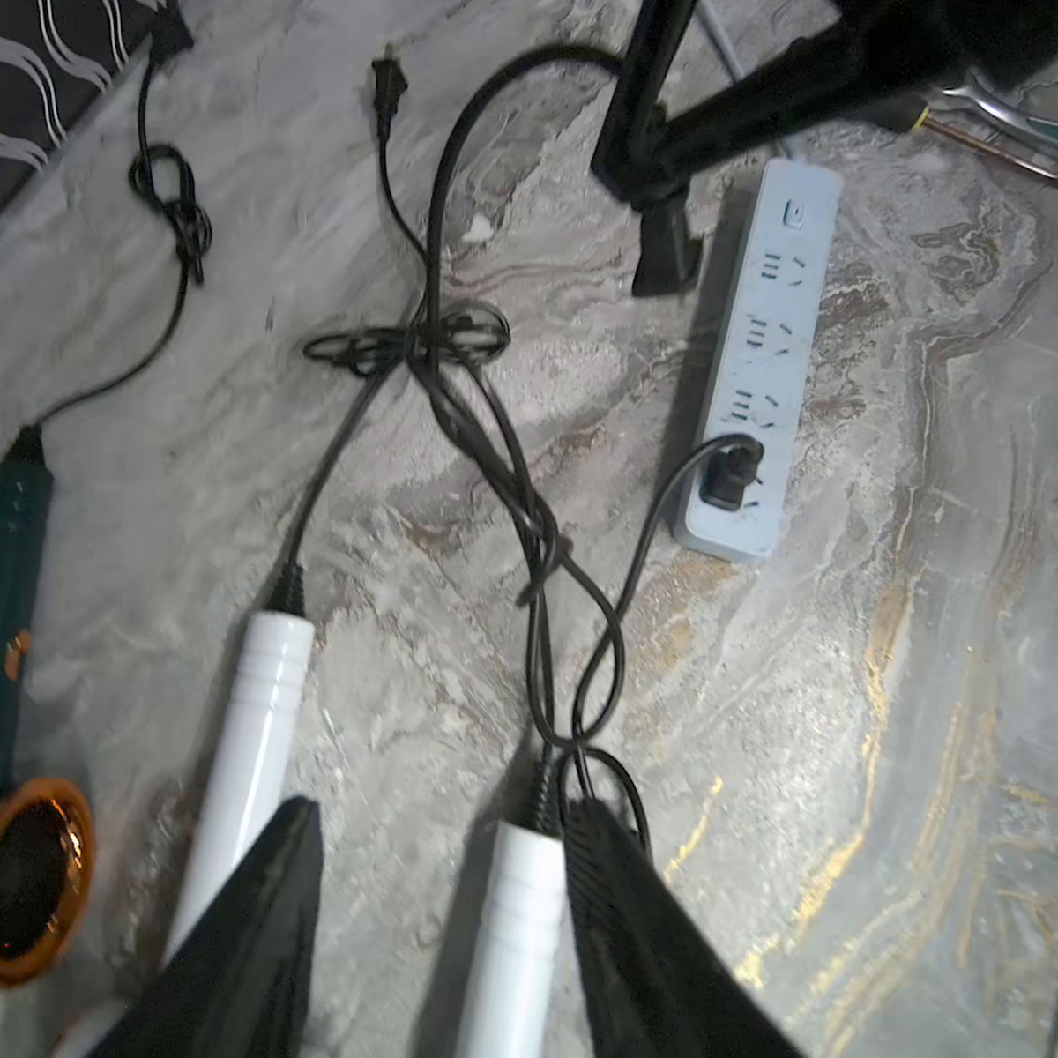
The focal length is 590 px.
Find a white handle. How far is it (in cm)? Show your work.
Location: (503, 1016)
Endpoints: (477, 939), (555, 954)
Size in pixels = sqrt((555 - 477)^2 + (954 - 939)^2) = 79 px
True size: about 3.3 cm
Depth = focal length * true size / size in pixels = 590 * 3.3 / 79 = 24.6 cm
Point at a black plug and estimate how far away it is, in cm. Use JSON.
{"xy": [386, 71], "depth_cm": 40.9}
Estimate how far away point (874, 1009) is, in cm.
25.6
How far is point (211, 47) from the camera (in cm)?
45.6
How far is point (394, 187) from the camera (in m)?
0.403
